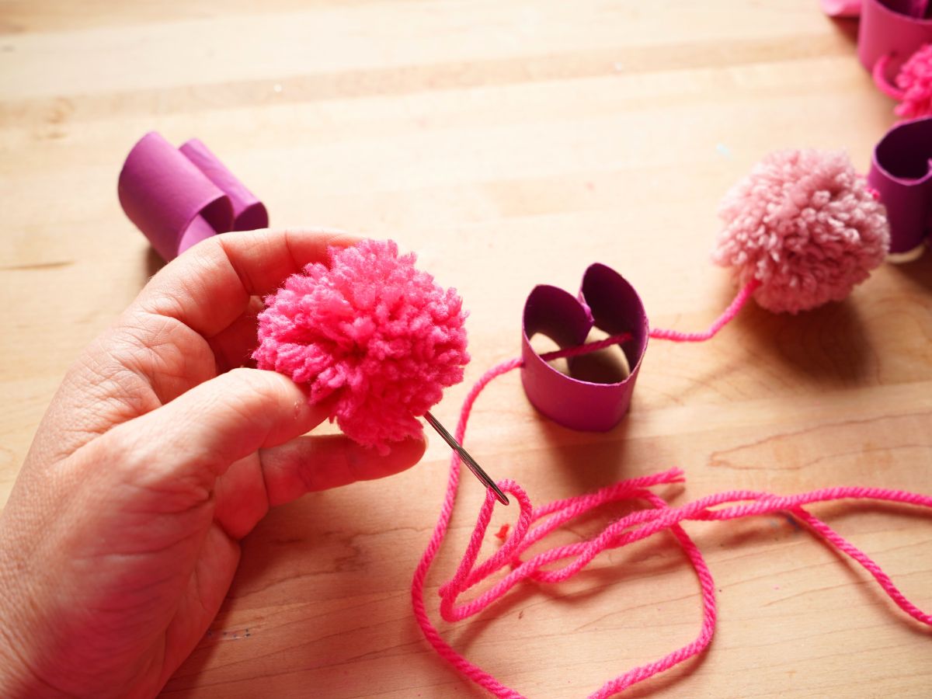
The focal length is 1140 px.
Measured across, the rolled paper tube at pixel x=573, y=331 comes to 3.5 cm.
Edge to edge, the flattened cardboard roll at pixel x=183, y=195 spans 3.6 cm.
From where the picture was taken, the embroidery needle is about 29.6 cm away.
